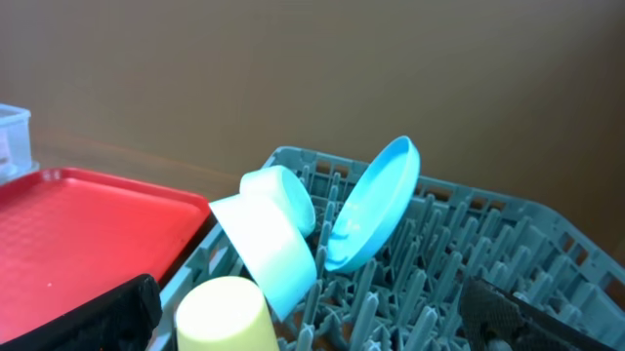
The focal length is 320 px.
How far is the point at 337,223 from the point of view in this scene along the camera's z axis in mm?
466

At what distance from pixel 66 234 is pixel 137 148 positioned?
30.6 cm

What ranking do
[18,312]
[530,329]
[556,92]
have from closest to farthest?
1. [530,329]
2. [18,312]
3. [556,92]

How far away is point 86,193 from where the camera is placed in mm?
502

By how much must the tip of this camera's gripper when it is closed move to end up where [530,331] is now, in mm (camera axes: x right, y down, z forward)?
(47, -2, -29)

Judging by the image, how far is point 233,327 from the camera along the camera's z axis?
19.1cm

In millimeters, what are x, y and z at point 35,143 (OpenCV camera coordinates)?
(-549, -62, 629)

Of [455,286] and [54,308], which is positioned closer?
[54,308]

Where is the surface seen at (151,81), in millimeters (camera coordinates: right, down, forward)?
(-307, -183, 615)

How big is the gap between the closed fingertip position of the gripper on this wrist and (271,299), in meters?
0.149

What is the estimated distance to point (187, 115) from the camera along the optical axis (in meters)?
0.632

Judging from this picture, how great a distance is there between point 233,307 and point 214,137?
487 mm

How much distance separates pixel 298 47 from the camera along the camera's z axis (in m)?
0.546

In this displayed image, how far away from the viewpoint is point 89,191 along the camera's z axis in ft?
1.669

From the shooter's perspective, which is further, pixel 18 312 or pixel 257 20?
pixel 257 20

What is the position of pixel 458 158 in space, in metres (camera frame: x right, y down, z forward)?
(0.273, -0.030, 0.577)

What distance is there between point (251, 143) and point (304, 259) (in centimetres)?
41.5

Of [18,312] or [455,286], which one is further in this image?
[455,286]

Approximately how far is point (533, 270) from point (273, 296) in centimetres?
48.6

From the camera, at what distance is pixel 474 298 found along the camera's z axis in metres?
0.088

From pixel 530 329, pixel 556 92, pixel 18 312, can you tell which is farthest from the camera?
pixel 556 92

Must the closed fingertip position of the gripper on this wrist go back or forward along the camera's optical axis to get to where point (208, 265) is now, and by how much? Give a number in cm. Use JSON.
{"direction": "forward", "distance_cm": 20.8}

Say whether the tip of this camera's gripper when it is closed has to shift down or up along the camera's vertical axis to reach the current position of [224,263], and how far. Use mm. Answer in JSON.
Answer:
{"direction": "down", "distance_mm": 61}

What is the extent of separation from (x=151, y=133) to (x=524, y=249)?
27.12 inches

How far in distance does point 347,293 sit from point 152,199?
0.349 meters

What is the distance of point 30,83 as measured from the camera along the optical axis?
663 mm

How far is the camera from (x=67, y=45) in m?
0.615
